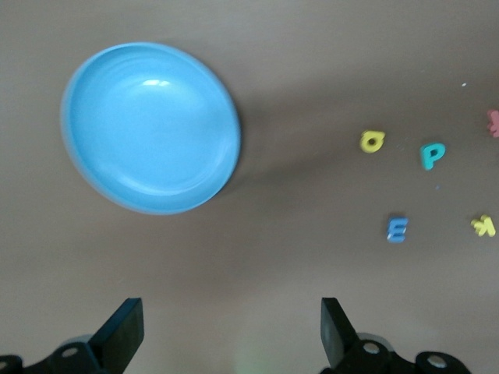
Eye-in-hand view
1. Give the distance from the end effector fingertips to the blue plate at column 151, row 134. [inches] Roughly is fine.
10 inches.
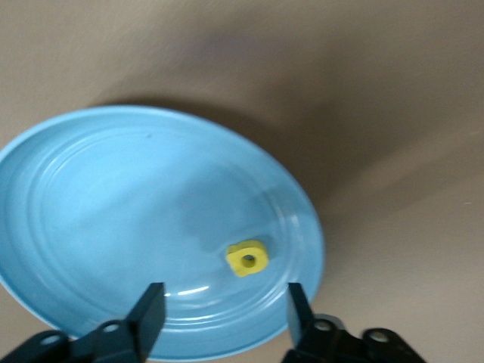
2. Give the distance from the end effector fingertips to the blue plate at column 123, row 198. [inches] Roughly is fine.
3 inches.
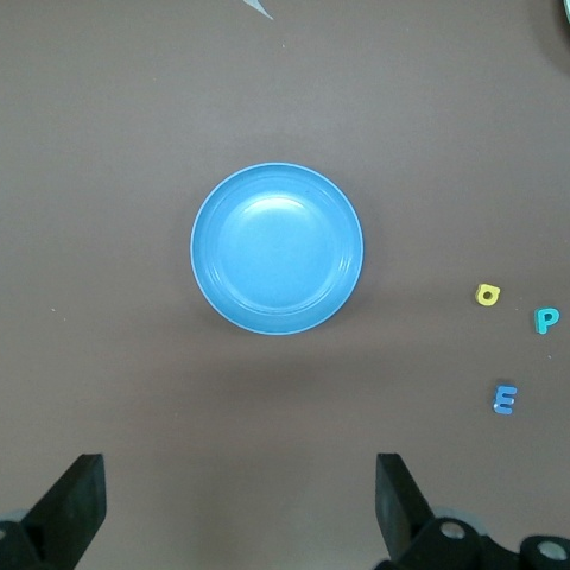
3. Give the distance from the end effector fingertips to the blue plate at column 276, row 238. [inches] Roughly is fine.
16 inches.
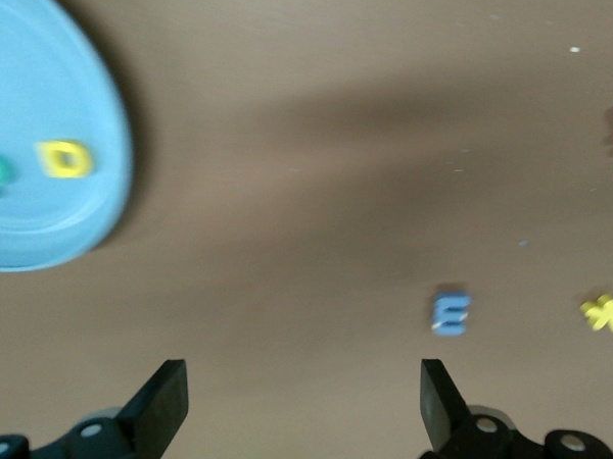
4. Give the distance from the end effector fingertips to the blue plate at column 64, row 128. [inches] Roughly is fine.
8 inches.
